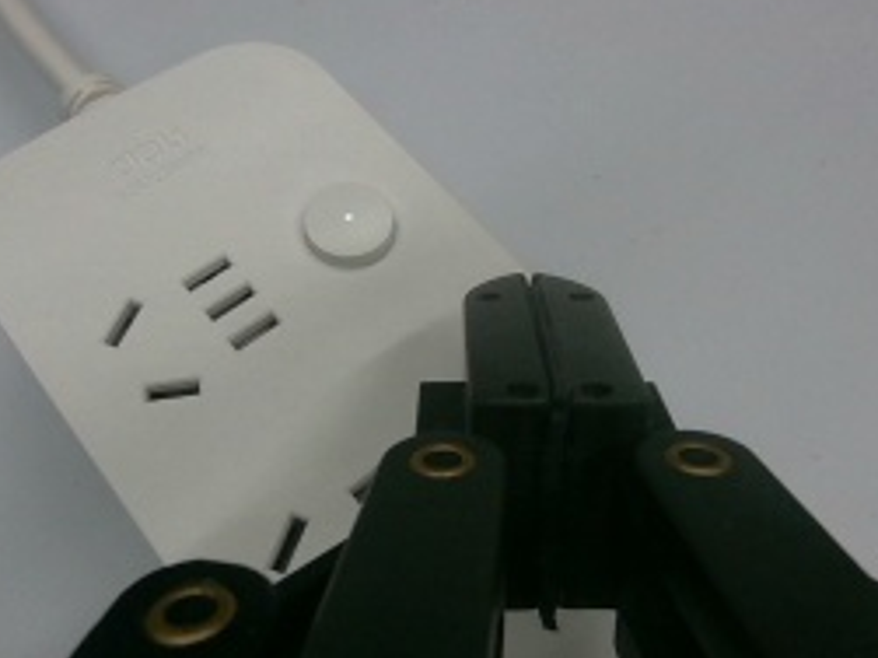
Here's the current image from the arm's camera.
**To pick up the button seen at (348, 225), how wide is it across?**
1.4 centimetres

